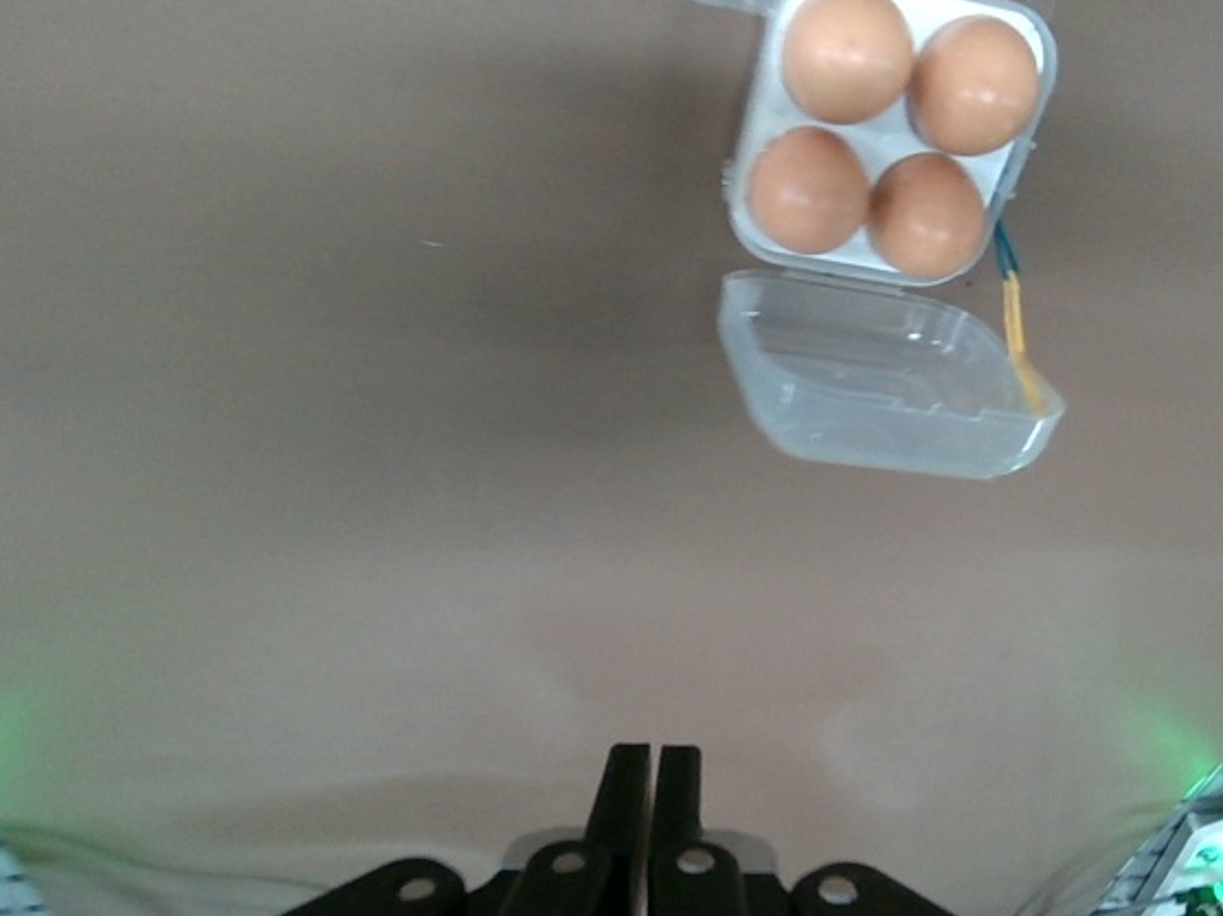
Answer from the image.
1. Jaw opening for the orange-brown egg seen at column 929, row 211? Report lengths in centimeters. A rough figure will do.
roughly 4 centimeters
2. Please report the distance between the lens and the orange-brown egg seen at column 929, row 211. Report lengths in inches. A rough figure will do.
roughly 12 inches
